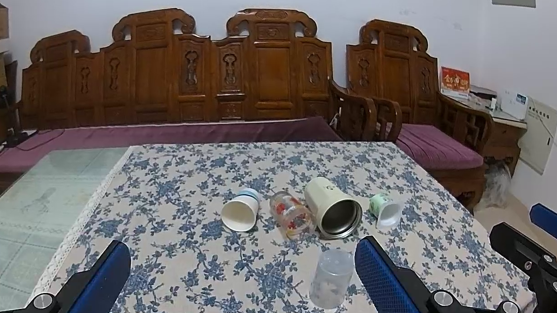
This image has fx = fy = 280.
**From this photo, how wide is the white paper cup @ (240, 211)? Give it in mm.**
67 mm

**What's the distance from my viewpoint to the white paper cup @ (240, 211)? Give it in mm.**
543 mm

